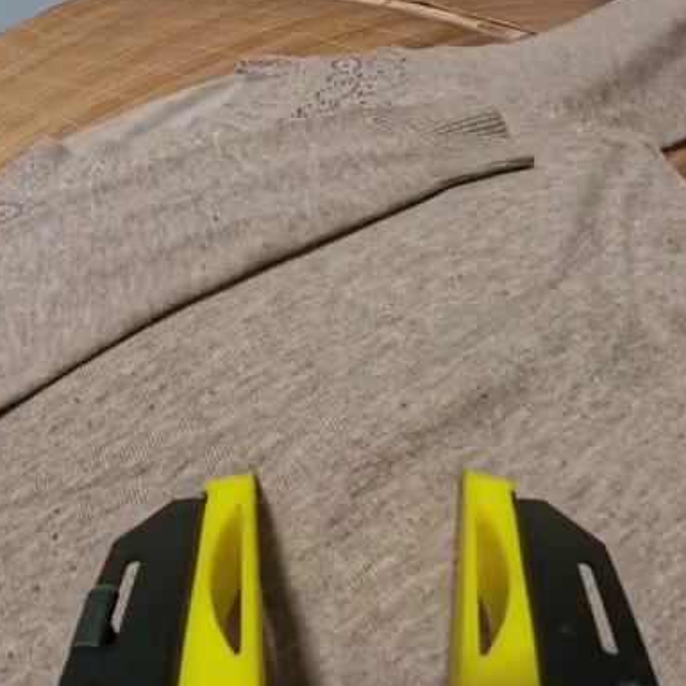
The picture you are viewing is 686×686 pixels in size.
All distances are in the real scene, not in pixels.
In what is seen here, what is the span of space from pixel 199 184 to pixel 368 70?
23.7cm

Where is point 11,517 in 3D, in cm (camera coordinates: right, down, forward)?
(-15.6, 7.0, 19.6)

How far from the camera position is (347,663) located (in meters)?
0.143

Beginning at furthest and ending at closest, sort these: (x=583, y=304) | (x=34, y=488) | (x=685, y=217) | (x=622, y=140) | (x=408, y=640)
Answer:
(x=622, y=140), (x=685, y=217), (x=583, y=304), (x=34, y=488), (x=408, y=640)

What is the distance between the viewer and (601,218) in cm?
30.1

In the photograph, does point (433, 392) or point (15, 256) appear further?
point (15, 256)

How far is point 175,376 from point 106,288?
0.288 ft

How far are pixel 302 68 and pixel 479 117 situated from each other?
0.206 m

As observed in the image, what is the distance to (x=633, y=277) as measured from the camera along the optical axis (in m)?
0.264

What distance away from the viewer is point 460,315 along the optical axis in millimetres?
252

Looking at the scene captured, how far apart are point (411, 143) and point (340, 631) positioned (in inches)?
12.75

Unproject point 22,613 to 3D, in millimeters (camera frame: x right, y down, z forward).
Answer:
(-138, 103, 166)

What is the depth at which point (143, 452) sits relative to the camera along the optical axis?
0.704 ft

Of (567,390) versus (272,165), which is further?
(272,165)

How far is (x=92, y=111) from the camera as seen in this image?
1.673 feet

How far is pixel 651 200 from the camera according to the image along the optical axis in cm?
31.6

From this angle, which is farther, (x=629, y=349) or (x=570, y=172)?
(x=570, y=172)

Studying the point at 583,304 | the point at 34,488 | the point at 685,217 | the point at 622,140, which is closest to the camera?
the point at 34,488

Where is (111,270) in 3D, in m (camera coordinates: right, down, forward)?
(-0.139, -0.050, 0.297)

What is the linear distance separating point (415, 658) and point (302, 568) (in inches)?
2.04

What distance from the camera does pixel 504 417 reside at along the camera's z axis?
0.679 feet

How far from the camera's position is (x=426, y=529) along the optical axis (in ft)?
0.575

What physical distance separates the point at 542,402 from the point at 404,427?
0.205 feet
